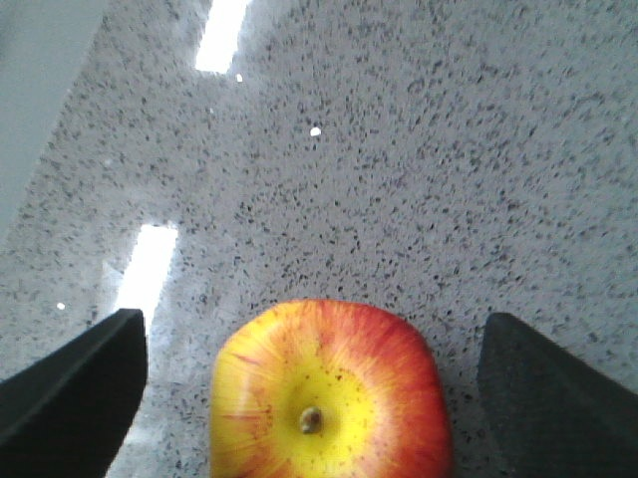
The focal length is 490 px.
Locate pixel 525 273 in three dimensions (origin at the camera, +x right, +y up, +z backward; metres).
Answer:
(0.081, -0.020, -0.193)

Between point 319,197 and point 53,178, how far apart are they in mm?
125

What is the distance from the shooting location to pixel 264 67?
0.800 feet

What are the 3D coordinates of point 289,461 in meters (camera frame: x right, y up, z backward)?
(-0.007, -0.056, -0.116)

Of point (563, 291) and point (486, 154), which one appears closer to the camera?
point (563, 291)

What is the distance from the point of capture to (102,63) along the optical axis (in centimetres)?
25.4

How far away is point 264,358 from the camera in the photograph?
126 millimetres

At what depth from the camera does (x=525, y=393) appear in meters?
0.091

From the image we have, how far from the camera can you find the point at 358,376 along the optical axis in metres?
0.122

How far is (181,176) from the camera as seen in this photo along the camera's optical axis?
0.224 meters

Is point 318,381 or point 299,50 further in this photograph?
point 299,50

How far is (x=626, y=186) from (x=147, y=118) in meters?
0.215

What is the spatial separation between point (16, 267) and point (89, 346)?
14.9 cm

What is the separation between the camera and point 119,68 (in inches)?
9.92

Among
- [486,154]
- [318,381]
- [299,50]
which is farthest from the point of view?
[299,50]

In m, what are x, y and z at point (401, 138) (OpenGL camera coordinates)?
(0.037, 0.038, -0.221)

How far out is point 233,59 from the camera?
247 mm

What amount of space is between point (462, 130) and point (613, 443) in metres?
0.171

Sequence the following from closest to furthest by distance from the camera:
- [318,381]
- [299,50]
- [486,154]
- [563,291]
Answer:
1. [318,381]
2. [563,291]
3. [486,154]
4. [299,50]

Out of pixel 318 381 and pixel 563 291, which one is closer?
pixel 318 381

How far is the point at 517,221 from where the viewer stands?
201mm

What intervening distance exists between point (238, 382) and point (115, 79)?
187mm

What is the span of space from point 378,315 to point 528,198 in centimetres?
10.8
